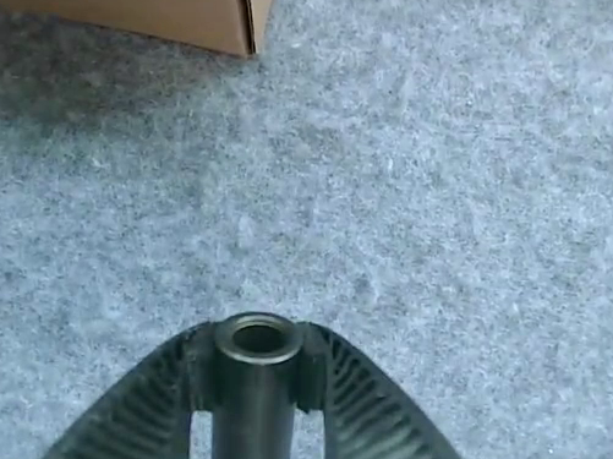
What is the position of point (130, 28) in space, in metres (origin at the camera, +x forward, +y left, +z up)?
(0.189, 0.059, 0.067)

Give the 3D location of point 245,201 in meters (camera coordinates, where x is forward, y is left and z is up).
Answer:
(0.186, 0.020, 0.009)

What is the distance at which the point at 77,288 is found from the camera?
18.3 cm

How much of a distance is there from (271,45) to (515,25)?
0.09 metres

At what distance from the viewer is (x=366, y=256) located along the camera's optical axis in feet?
0.60

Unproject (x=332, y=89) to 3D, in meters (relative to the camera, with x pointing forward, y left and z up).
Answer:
(0.190, -0.009, 0.048)

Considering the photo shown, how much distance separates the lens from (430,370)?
0.580 ft

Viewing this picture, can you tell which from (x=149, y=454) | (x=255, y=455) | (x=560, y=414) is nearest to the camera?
(x=149, y=454)

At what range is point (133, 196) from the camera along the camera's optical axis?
0.613 feet

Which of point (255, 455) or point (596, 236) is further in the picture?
point (596, 236)

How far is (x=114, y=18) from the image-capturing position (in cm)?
18.4

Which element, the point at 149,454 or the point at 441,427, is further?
the point at 441,427

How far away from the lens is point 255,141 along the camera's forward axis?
0.19 meters

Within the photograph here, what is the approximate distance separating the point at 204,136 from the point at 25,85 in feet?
0.21

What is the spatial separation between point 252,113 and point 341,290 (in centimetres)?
6.7

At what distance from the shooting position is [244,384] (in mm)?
110

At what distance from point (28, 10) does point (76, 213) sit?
72 mm

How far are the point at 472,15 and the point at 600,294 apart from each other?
0.340ft

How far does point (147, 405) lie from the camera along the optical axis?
0.319 ft

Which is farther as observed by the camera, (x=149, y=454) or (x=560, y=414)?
(x=560, y=414)

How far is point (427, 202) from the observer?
0.603 feet

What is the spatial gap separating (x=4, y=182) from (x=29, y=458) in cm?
8.9

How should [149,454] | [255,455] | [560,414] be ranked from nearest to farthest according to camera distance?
[149,454]
[255,455]
[560,414]
